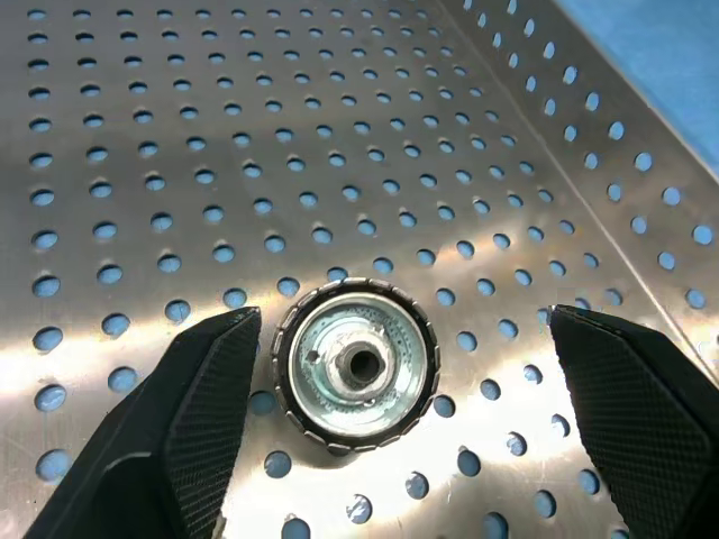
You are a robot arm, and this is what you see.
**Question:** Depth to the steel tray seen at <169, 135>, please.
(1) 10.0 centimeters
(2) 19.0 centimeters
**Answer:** 2

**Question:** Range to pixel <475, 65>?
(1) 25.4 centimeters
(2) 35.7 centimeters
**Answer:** 1

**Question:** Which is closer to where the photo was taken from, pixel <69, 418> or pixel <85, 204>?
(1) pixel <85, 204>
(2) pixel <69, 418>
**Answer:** 2

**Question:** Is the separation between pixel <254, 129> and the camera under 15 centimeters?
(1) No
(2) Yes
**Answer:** 1

